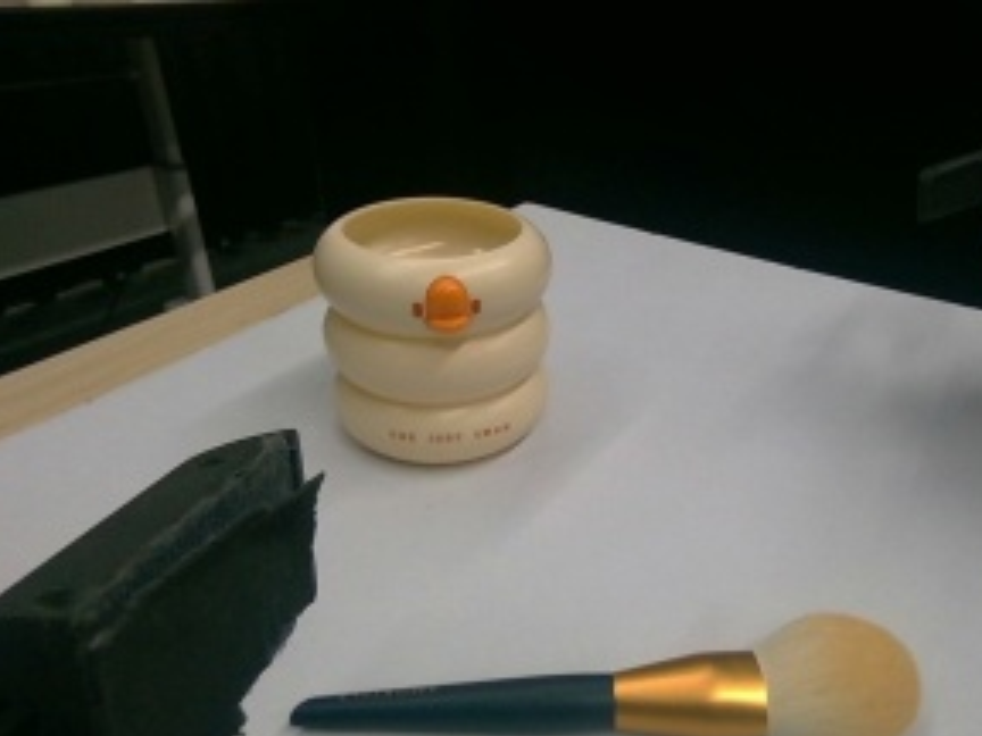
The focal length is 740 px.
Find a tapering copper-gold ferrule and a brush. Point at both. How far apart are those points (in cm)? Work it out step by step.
Tapering copper-gold ferrule: at (690, 696), depth ≈ 22.8 cm
Brush: at (816, 693), depth ≈ 22.0 cm
Offset across the image ≈ 3.7 cm
Depth offset = 22.8 − 22.0 = 0.8 cm
Distance = √(offset across the image² + depth offset²) = √(3.7² + 0.8²) = 3.8 cm
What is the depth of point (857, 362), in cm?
45.6
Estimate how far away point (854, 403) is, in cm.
41.8
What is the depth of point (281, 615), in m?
0.079
